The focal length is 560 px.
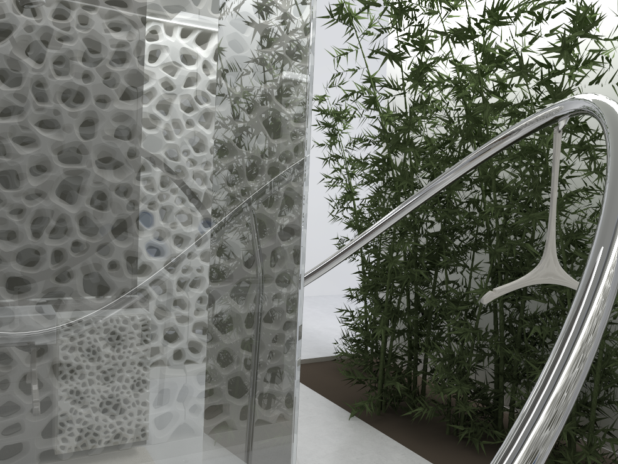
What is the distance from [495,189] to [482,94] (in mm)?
709

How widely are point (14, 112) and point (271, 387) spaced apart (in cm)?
100

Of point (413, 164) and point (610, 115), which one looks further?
point (413, 164)

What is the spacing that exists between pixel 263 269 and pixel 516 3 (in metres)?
4.03

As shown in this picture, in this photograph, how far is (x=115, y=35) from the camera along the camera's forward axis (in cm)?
137

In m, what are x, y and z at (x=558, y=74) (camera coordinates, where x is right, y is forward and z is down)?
(1.50, 3.36, -0.95)

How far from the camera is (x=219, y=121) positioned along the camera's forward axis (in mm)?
1515

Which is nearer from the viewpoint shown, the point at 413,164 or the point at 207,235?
the point at 207,235

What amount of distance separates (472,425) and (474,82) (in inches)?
102

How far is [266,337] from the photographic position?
5.35ft

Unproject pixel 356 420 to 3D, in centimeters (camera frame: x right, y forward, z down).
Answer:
(36, 419, 142)

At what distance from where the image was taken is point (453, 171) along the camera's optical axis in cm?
228

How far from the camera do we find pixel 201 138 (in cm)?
149

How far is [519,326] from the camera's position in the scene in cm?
390

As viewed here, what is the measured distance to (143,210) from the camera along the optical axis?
1429mm

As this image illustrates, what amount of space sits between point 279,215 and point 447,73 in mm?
4159

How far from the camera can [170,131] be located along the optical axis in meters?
1.45

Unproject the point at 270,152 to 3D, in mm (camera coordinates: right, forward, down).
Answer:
(-110, 1599, -229)

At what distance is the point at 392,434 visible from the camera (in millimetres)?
4087

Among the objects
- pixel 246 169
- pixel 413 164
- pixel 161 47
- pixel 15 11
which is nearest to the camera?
pixel 15 11

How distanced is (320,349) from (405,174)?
2915 millimetres

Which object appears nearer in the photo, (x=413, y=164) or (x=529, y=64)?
(x=529, y=64)

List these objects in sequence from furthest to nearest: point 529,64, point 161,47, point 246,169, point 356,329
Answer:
1. point 356,329
2. point 529,64
3. point 246,169
4. point 161,47
